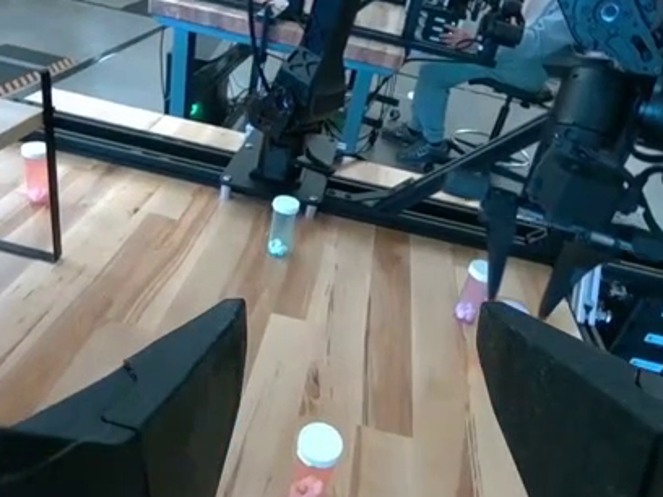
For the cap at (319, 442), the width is 2.5 centimetres.
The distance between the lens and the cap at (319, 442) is 30.6 centimetres.
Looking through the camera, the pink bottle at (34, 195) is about 55.3 centimetres away.
